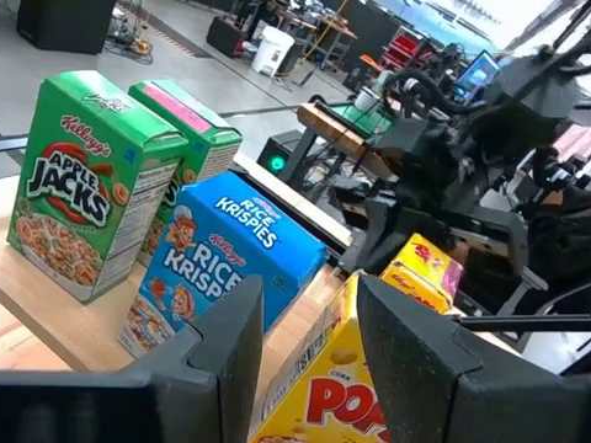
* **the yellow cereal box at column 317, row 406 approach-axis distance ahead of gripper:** 2.4in.
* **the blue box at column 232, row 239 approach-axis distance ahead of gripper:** 3.2in.
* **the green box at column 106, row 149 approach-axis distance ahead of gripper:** 4.7in.
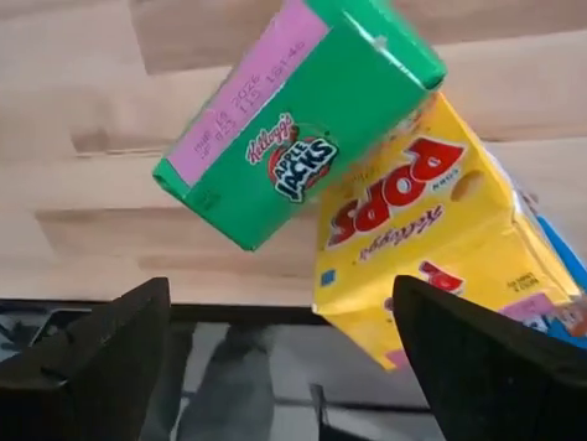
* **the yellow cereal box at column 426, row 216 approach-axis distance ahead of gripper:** 1.2in.
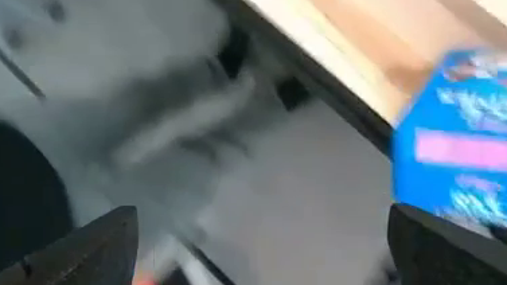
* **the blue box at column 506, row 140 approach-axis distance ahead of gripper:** 2.3in.
